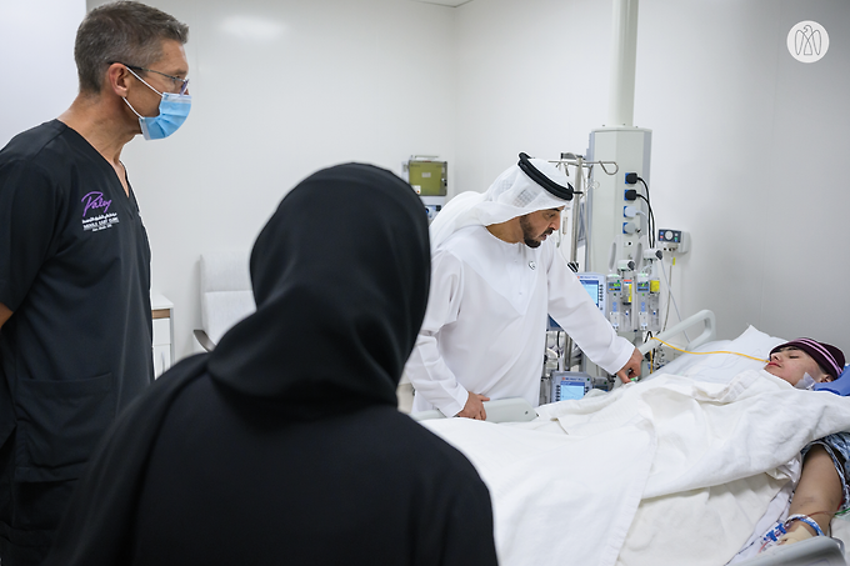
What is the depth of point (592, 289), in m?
2.998
